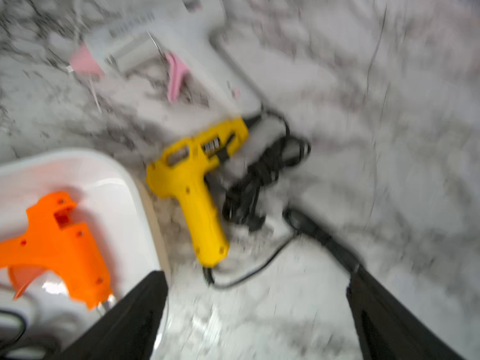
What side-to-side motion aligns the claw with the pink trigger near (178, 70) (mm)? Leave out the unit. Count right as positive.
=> -90
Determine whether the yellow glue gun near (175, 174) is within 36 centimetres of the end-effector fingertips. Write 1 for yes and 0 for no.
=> 1
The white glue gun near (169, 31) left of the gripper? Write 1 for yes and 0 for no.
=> 1
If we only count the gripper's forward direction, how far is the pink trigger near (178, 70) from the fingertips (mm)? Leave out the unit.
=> 188
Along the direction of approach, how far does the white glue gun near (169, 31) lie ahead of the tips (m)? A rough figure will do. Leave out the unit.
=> 0.19
